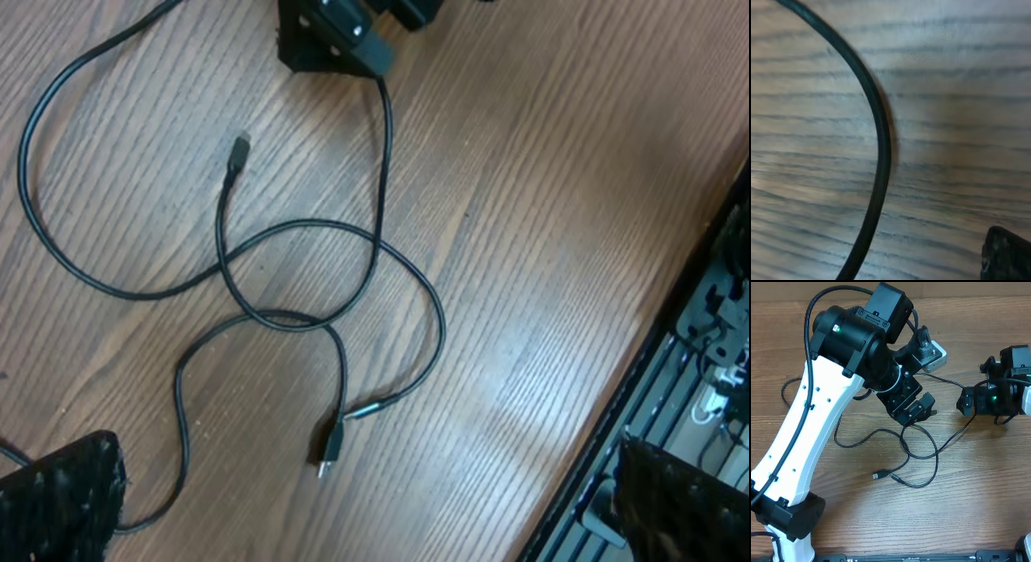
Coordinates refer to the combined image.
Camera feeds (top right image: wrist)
What distance is the spot at x=948, y=276 from the camera at? A rough figure will do. Use a full sentence.
Along the camera's viewing axis, the spot at x=948, y=276 is 13 cm out.

quick q: the spot at x=891, y=127 under 19 cm from the cam? Yes or no?
Yes

What's the z-distance of the brown wooden worktop at x=1028, y=75 from the camera? A rough figure will do. Use a full sentence.
Seen from the camera, the brown wooden worktop at x=1028, y=75 lies at a depth of 12 cm.

how far is it the spot at x=894, y=46 to the brown wooden worktop at x=1028, y=75
A rough figure will do. Use a full sentence.
From the spot at x=894, y=46 to the brown wooden worktop at x=1028, y=75 it is 5 cm.

Distance of the spot at x=891, y=127 relative to the spot at x=948, y=276? A rough figure will do. Use a full sentence.
From the spot at x=948, y=276 to the spot at x=891, y=127 it is 7 cm.

